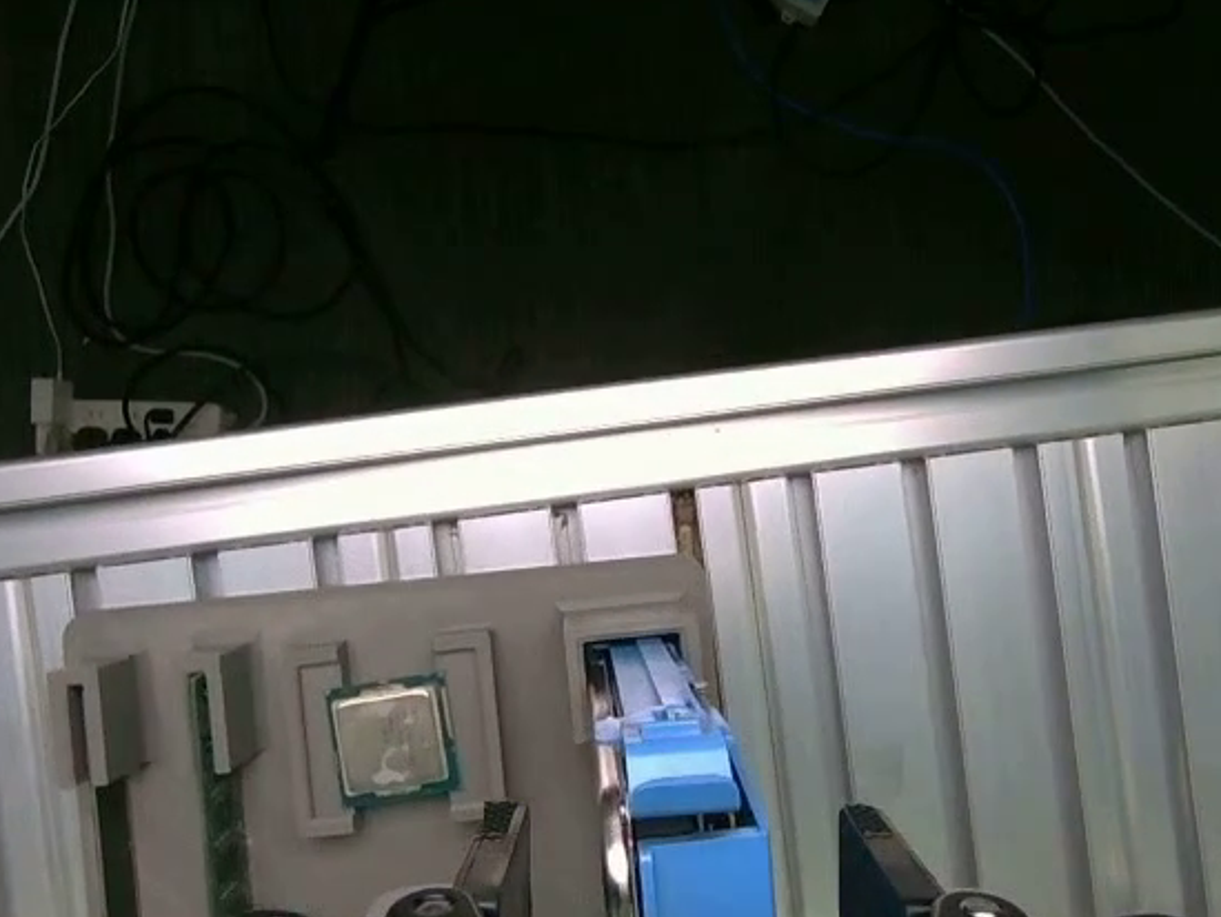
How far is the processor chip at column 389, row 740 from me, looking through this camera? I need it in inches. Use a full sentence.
The processor chip at column 389, row 740 sits 10.7 inches from the camera.
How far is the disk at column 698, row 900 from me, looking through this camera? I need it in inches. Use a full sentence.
The disk at column 698, row 900 sits 5.3 inches from the camera.
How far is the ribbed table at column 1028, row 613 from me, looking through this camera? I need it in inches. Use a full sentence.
The ribbed table at column 1028, row 613 sits 11.9 inches from the camera.
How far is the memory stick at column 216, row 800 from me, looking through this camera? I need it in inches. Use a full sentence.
The memory stick at column 216, row 800 sits 10.2 inches from the camera.
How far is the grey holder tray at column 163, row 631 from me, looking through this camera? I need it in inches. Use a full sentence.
The grey holder tray at column 163, row 631 sits 11.0 inches from the camera.
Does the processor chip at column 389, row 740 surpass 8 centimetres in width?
No.
